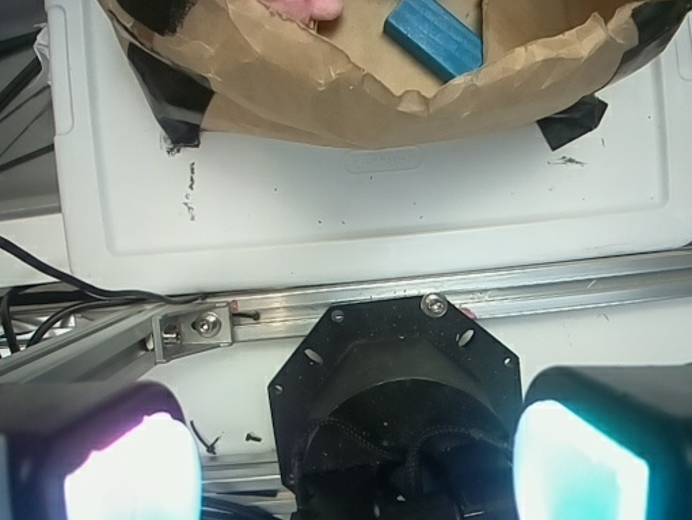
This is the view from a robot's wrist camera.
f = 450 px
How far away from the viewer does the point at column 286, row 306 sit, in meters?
0.264
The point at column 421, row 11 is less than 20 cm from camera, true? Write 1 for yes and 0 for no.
0
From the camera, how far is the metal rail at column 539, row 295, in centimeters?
26.1
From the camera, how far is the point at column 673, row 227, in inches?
10.3
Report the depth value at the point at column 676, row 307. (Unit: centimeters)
25.9
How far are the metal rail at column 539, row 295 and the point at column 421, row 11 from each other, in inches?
7.3
